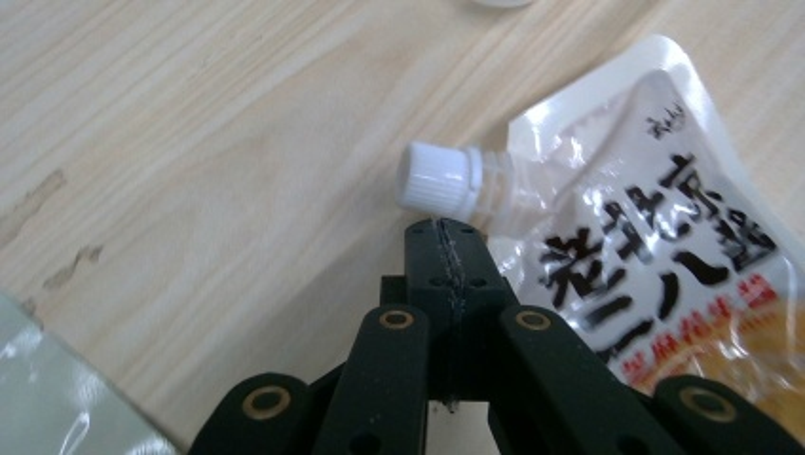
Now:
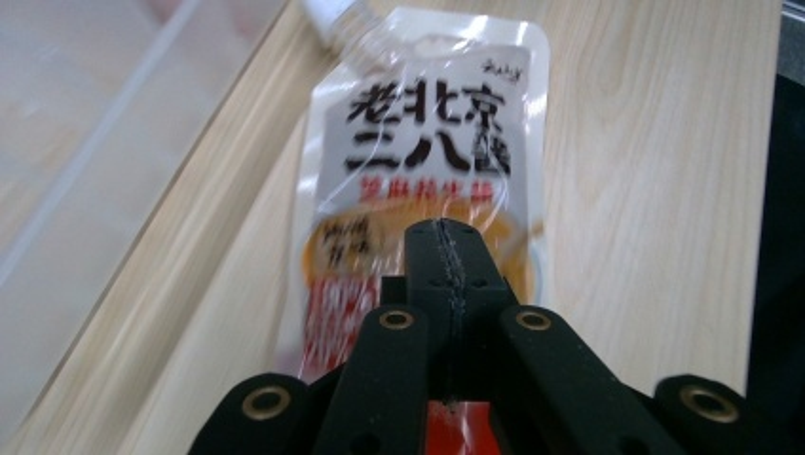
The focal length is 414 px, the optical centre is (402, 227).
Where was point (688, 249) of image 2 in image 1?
out of view
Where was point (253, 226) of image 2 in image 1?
out of view
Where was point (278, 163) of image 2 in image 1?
out of view
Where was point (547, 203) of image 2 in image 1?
out of view
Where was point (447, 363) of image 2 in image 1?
on the gripper
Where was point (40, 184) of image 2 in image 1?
out of view
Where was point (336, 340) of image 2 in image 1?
out of view
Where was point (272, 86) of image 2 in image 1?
out of view
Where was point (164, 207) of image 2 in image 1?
out of view
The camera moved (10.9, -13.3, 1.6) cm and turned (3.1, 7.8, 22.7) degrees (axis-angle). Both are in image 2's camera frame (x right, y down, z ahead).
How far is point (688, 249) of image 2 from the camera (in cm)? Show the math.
Match in image 1: out of view, so can't triangulate
Estimated depth: about 15.6 cm
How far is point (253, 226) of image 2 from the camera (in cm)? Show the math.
Match in image 1: out of view, so can't triangulate
Estimated depth: about 15.0 cm
